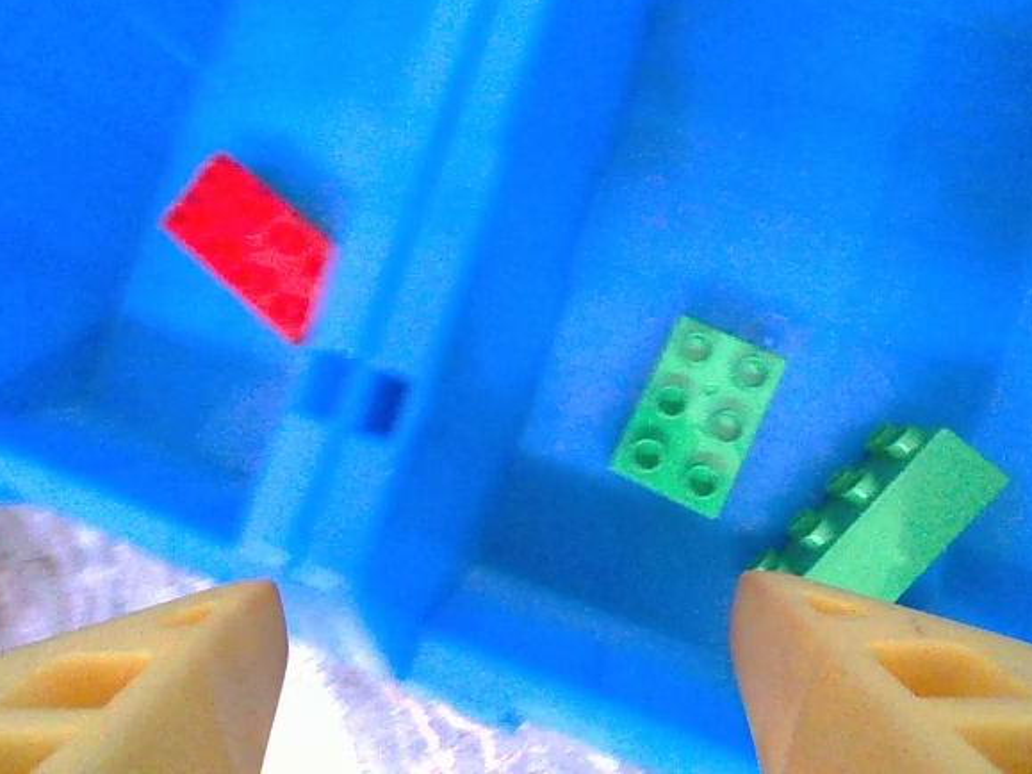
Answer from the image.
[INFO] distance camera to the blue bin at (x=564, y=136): 16 centimetres.
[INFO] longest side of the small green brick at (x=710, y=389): 5 centimetres.
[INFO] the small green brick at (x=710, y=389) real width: 3 centimetres.
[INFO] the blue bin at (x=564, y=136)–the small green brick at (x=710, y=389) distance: 8 centimetres.
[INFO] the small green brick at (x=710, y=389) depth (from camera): 19 centimetres.
